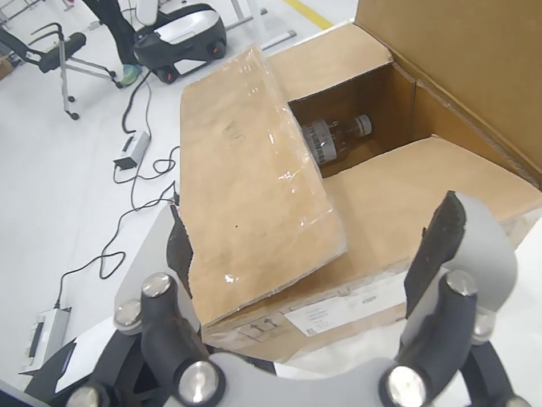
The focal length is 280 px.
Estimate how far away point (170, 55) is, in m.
1.980
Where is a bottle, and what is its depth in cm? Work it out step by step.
Position in the image: (330, 142)
Edge pixels: (334, 120), (345, 158)
Apparent size = √((345 - 334)² + (158 - 120)²) = 40 px
Real size ≈ 5.7 cm
Depth = focal length · real size / apparent size = 280 · 5.7 / 40 = 39.9 cm
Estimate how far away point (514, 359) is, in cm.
24.2
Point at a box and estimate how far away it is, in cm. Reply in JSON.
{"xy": [508, 39], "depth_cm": 17.6}
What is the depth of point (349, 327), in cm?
25.1
